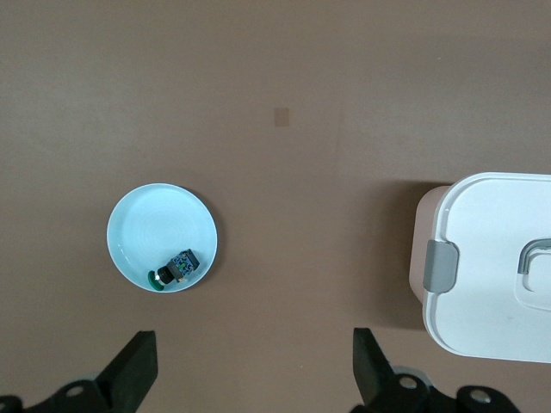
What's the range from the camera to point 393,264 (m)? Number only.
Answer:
0.564
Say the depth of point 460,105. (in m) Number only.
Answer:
0.529
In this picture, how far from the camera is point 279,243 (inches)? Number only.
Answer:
22.3
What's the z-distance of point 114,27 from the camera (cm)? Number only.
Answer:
52.9
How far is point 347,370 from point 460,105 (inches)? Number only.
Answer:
19.2
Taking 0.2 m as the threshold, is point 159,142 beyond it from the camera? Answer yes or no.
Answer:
yes
